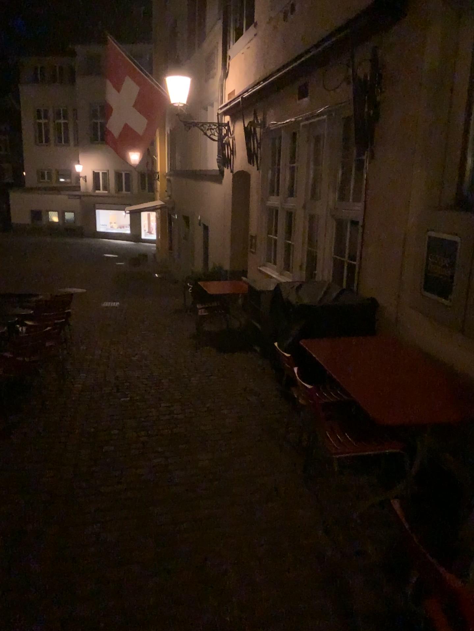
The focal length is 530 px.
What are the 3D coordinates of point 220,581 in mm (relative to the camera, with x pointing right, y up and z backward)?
(-73, -1219, -2344)

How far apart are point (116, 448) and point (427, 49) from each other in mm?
3536

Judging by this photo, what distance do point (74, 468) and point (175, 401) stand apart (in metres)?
1.44

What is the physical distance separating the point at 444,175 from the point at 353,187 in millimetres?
1475

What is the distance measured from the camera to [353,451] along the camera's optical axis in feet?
8.91

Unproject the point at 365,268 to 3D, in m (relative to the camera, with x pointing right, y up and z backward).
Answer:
(1.17, 0.36, -4.77)

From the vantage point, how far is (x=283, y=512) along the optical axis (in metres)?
2.91

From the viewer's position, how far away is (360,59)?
4539 millimetres

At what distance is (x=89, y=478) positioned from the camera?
3361 mm

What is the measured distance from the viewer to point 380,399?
279cm

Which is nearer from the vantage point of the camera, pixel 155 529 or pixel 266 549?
pixel 266 549

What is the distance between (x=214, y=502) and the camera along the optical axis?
3029 millimetres

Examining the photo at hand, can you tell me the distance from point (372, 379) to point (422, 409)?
1.38ft

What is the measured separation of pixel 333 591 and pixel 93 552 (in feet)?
3.82

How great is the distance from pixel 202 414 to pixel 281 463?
3.73 ft

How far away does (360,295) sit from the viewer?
15.9 feet

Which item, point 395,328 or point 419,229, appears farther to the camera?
point 395,328

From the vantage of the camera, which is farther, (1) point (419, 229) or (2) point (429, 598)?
(1) point (419, 229)

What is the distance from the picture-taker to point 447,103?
3.40 metres

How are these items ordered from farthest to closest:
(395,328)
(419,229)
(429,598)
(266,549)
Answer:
(395,328) > (419,229) > (266,549) > (429,598)

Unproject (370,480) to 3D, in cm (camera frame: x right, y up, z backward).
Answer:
(84, -107, -328)

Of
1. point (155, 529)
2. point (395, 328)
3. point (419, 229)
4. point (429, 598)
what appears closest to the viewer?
point (429, 598)

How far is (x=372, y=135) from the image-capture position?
4461 mm
